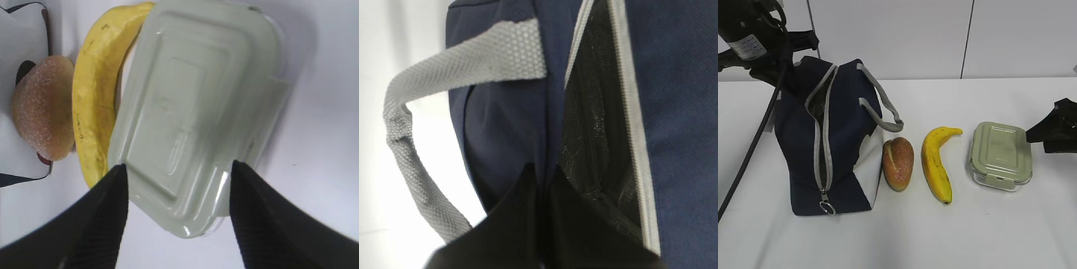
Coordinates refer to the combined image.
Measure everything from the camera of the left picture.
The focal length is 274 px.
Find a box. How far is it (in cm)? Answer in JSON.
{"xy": [196, 112], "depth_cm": 16.4}
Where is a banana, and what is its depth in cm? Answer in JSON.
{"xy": [95, 101], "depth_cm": 26.9}
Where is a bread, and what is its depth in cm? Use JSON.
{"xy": [42, 106], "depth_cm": 28.2}
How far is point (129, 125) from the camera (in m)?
0.196
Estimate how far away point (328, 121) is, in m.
0.177
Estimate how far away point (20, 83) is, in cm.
29.7
